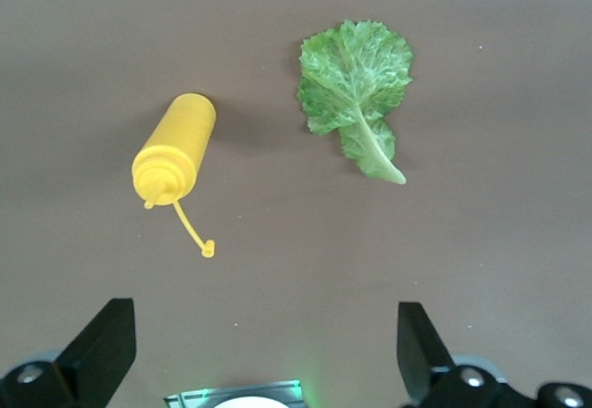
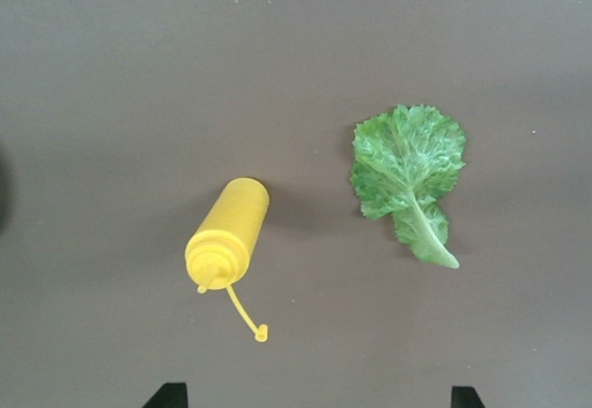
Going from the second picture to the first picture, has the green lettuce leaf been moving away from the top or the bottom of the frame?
the bottom
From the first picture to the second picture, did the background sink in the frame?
yes
